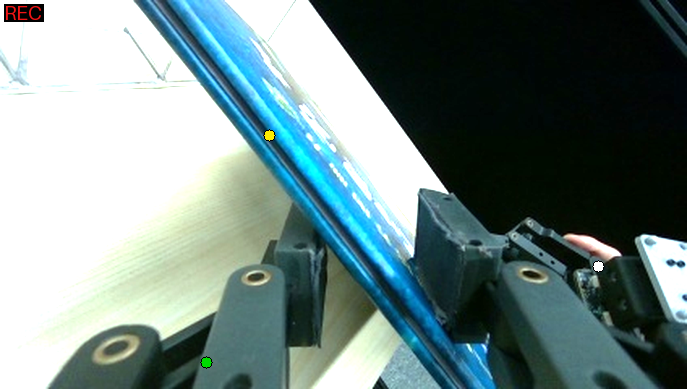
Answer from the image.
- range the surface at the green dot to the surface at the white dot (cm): 29.9
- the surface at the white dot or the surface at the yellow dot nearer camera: surface at the yellow dot
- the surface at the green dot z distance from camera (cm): 4.9
